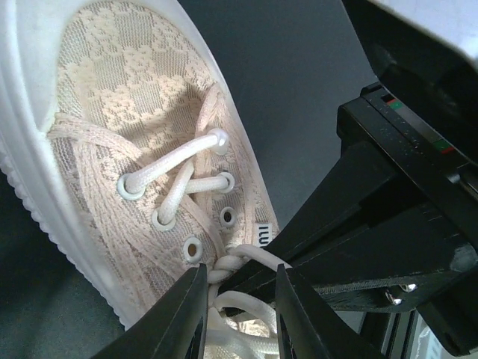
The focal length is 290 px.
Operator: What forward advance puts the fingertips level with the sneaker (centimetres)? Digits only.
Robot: 1.8
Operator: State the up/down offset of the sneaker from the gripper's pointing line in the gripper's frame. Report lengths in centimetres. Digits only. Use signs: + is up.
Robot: 3.6
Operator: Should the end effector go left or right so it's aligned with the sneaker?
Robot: left
